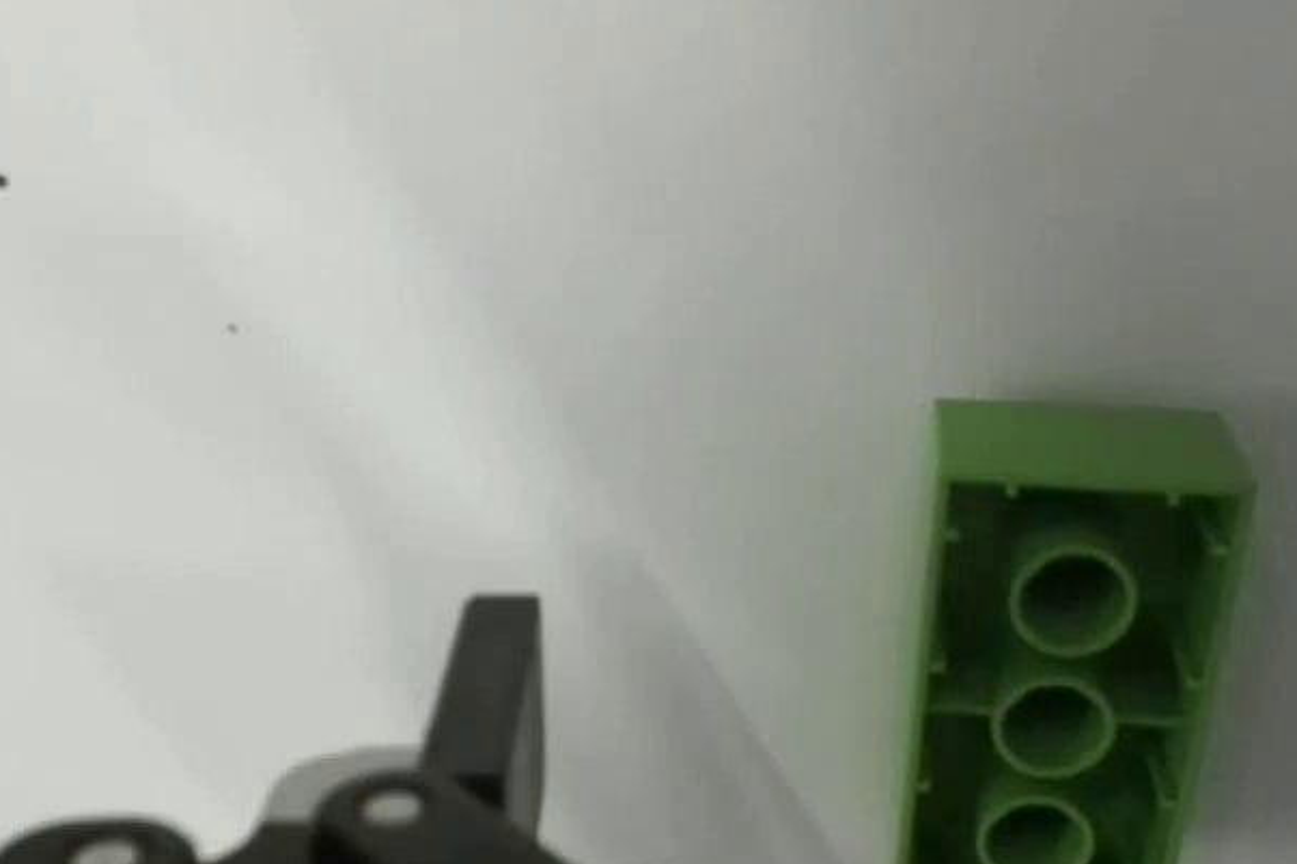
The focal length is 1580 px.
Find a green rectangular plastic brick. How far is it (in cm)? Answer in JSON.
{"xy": [1091, 494], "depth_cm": 17.1}
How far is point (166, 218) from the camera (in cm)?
18.7
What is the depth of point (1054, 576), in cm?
17.4
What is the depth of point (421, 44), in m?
0.175
